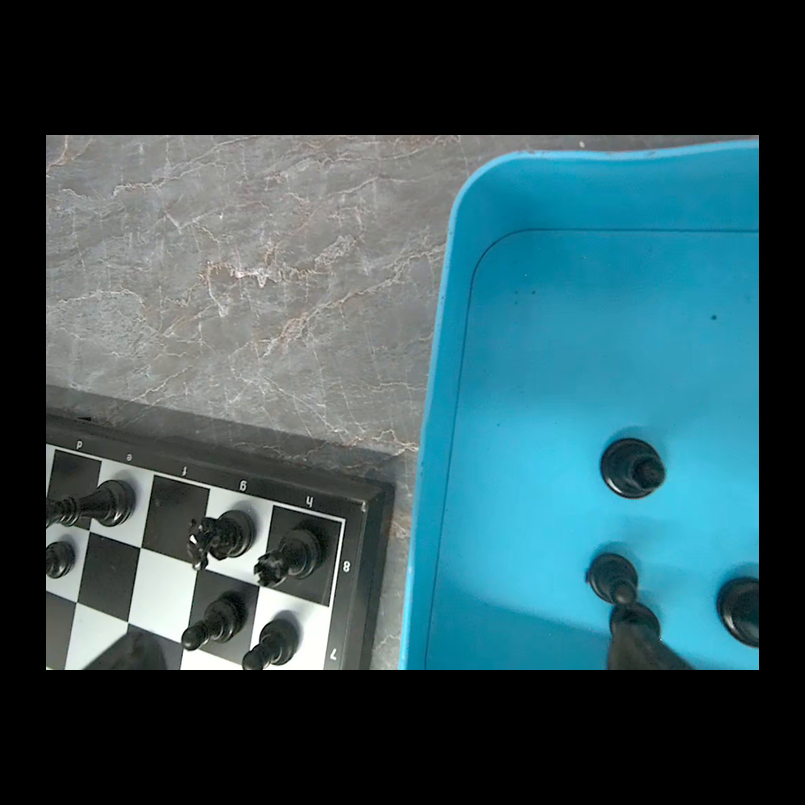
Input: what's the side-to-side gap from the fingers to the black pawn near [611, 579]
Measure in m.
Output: Best guess: 0.079 meters right.
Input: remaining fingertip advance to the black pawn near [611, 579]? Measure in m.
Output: Roughly 0.052 meters.
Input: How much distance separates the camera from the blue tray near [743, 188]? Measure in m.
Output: Close to 0.136 meters.
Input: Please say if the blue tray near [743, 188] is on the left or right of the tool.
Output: Confirmed: right.
